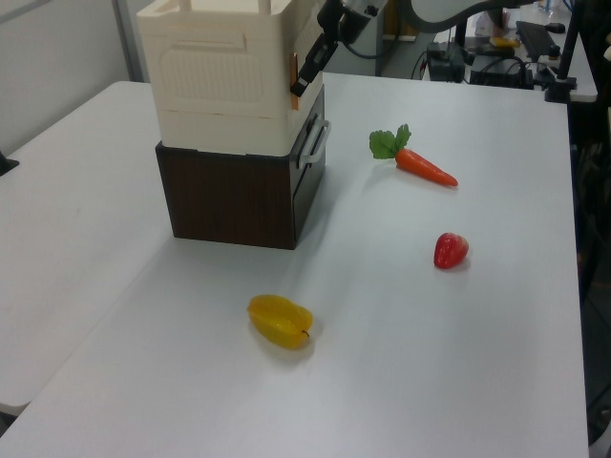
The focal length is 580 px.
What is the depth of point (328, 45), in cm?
93.4
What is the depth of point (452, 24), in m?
0.798
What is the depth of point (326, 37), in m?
0.928
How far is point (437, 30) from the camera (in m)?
0.808
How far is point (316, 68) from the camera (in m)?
0.938
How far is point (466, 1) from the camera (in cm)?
77.1
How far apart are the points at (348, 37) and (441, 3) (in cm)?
19.3
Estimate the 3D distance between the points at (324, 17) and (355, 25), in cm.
5.2
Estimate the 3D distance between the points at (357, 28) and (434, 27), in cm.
15.9
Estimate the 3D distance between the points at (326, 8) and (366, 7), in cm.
6.9
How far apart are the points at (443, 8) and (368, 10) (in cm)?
15.1
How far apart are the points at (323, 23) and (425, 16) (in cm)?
19.5
